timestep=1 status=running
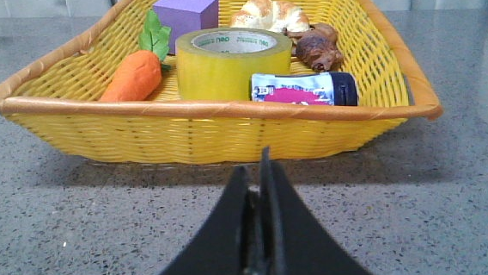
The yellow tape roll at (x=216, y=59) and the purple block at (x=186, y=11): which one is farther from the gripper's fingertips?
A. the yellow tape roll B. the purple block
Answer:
B
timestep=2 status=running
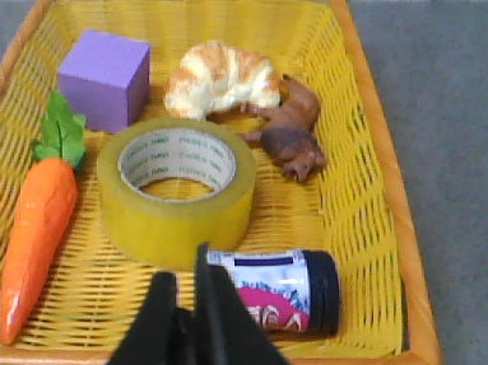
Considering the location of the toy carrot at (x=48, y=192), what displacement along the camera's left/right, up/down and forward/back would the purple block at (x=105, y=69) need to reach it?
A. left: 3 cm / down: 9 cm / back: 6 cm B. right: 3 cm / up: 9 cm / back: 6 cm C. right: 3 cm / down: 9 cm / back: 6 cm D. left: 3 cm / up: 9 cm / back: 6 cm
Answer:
A
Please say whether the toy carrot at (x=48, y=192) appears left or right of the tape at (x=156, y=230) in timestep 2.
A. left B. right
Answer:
A
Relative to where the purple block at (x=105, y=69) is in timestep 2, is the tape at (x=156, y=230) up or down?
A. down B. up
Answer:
A
